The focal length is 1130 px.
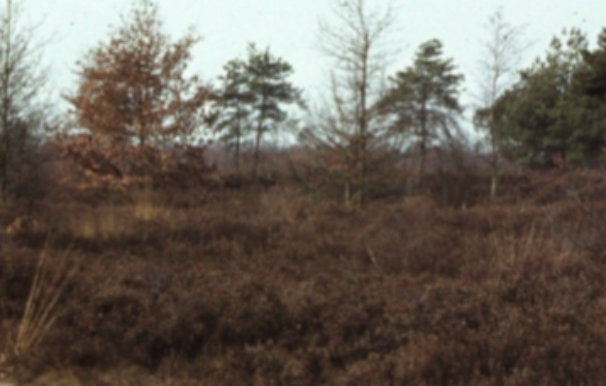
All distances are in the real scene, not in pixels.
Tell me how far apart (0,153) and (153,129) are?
4.77 meters

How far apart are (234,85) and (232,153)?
3.72 meters

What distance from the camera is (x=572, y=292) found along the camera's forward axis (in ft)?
36.3

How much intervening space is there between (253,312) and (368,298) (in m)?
1.30

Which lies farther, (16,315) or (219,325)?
(16,315)

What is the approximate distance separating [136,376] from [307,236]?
9.85 meters

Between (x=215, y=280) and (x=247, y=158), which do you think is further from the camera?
(x=247, y=158)

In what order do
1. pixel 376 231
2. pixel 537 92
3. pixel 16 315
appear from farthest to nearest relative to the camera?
pixel 537 92 → pixel 376 231 → pixel 16 315

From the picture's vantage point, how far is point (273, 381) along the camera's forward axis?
323 inches

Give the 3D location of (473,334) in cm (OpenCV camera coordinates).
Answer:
(129, 107, 857)

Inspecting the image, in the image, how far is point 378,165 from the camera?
28509mm

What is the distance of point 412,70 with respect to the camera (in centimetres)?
5353

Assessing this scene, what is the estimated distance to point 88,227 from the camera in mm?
19433

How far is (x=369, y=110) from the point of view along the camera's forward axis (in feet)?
93.9

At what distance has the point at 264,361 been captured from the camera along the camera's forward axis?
8868 millimetres

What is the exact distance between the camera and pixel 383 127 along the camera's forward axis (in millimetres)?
28781

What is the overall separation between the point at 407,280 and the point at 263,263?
266 centimetres

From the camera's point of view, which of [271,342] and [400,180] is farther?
[400,180]

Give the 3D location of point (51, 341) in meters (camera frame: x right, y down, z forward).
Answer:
(-2.27, 1.34, 10.46)

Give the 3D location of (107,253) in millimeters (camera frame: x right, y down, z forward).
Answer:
(-2805, 860, 16532)

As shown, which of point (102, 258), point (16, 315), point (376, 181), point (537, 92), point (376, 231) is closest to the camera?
point (16, 315)

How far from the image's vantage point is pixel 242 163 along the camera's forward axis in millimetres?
58053

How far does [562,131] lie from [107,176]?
25.8 meters
